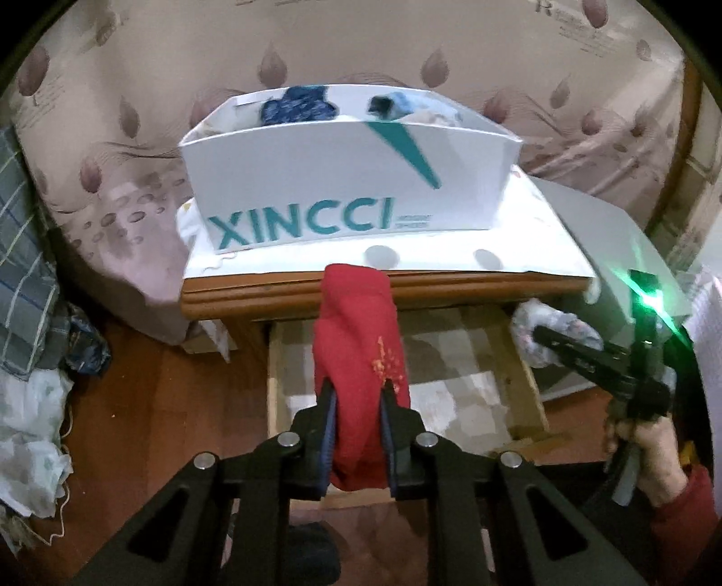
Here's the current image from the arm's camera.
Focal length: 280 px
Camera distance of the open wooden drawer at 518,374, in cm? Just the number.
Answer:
37
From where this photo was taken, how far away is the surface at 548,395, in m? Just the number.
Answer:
0.54
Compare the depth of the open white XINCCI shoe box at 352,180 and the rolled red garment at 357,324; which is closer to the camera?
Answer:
rolled red garment
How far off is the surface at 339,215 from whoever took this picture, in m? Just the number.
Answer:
0.24
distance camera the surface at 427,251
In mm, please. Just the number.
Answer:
251
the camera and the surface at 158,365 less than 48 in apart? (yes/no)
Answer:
yes
